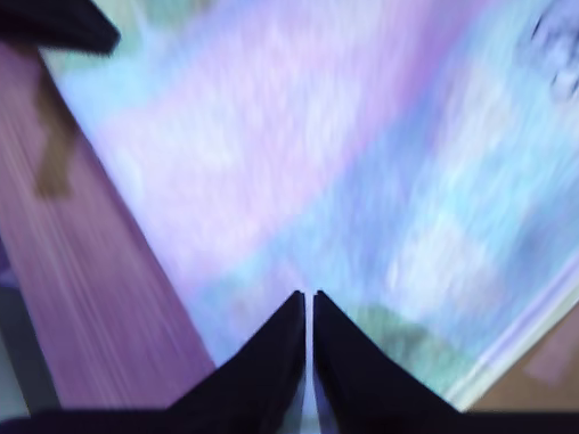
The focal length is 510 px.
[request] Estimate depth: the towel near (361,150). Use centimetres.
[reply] roughly 18.2 centimetres
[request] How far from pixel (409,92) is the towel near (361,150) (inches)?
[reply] roughly 1.0 inches
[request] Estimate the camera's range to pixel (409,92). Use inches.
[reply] roughly 7.0 inches
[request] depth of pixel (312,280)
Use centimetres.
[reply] roughly 17.9 centimetres
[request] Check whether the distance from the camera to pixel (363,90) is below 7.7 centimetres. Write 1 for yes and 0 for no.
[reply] 0
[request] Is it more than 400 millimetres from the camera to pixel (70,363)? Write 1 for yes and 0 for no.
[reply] 0
